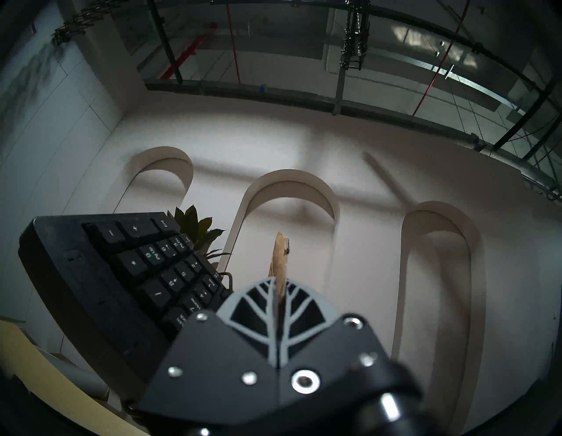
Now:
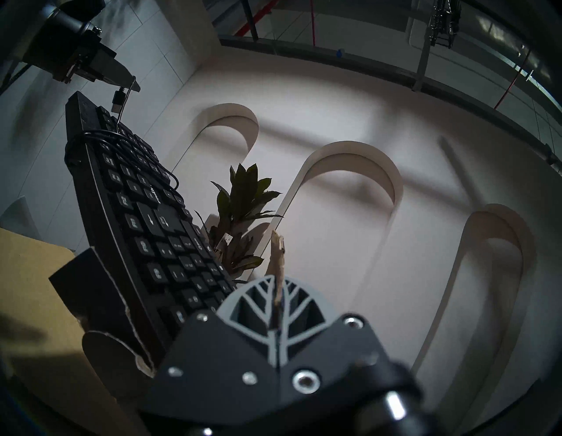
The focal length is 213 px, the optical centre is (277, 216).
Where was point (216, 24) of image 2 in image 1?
[140, 69]
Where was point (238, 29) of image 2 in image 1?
[163, 72]
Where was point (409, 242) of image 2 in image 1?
[355, 253]
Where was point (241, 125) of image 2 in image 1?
[175, 167]
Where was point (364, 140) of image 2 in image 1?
[296, 167]
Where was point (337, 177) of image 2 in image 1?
[277, 204]
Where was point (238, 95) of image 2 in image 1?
[169, 138]
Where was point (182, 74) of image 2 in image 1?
[109, 122]
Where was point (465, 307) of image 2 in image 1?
[422, 301]
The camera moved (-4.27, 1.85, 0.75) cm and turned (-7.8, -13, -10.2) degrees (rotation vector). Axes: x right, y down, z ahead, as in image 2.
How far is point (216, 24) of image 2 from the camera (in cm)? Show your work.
In image 1: (140, 69)
Lens distortion: too large to triangulate
Estimated depth ≈ 300.0 cm
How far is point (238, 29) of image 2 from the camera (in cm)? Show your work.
In image 1: (163, 72)
Lens distortion: too large to triangulate
Estimated depth ≈ 321.0 cm
